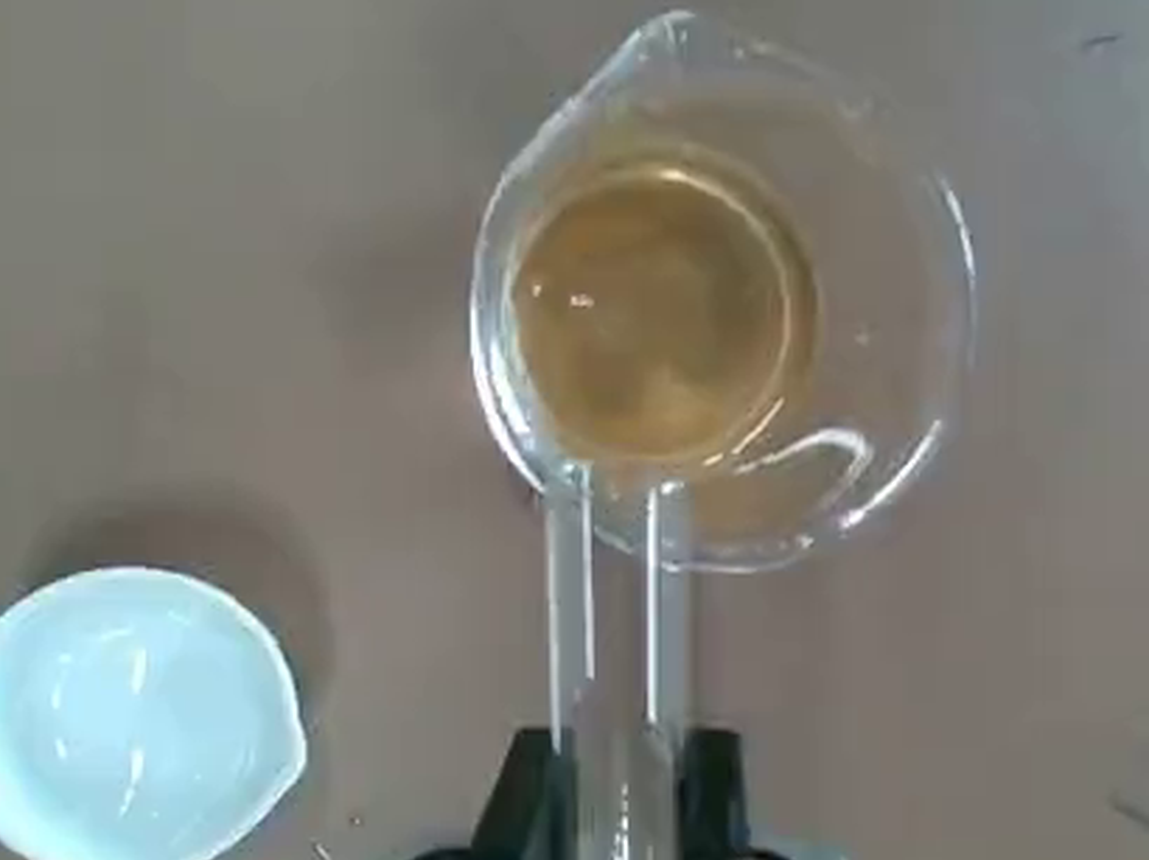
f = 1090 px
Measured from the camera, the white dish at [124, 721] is 22.5cm away.
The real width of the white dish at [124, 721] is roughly 6.7cm.
